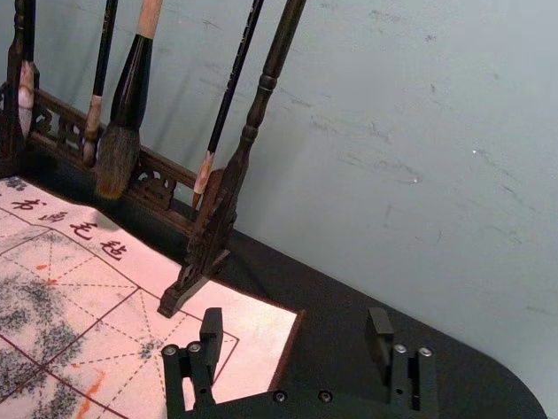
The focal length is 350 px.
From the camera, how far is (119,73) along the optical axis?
0.436 meters

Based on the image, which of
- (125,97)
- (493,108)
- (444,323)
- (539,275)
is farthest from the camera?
(444,323)

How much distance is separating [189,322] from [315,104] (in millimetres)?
254

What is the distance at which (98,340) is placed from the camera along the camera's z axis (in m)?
0.253

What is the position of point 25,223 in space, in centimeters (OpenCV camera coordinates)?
(-24.0, 1.3, 32.6)

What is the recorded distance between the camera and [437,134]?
0.352 meters

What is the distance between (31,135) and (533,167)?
19.86 inches

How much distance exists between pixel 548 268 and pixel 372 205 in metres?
0.192

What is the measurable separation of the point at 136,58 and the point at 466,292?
404 mm

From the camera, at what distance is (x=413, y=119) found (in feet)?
1.164

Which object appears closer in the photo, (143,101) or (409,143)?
(143,101)

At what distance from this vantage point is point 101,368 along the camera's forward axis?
237mm

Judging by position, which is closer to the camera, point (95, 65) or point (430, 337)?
point (430, 337)

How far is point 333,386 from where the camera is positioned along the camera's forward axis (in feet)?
0.957

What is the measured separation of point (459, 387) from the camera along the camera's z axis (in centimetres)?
34.1

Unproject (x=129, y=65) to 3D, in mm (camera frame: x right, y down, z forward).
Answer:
(-115, -111, 266)

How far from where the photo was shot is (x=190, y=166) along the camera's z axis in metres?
0.444

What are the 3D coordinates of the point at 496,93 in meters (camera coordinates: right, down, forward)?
(0.206, -0.110, 0.327)

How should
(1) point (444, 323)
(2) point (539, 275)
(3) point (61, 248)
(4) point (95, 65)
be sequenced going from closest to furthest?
(3) point (61, 248) < (2) point (539, 275) < (1) point (444, 323) < (4) point (95, 65)

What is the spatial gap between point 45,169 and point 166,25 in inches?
8.76

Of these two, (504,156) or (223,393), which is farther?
(504,156)

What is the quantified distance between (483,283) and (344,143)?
0.219 metres

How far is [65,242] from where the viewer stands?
314mm
